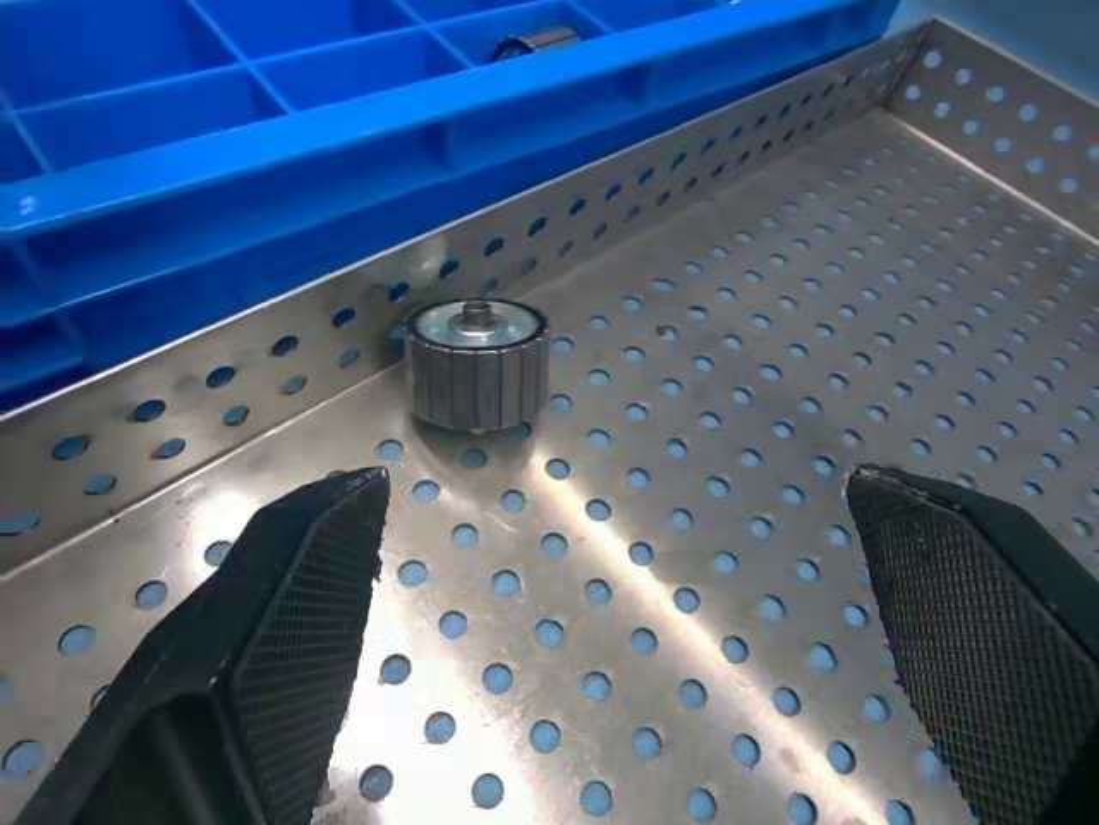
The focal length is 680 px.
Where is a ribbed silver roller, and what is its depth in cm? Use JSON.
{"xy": [490, 396], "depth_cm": 17.2}
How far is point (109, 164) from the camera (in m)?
0.141
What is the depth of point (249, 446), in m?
0.180
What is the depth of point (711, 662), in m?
0.166
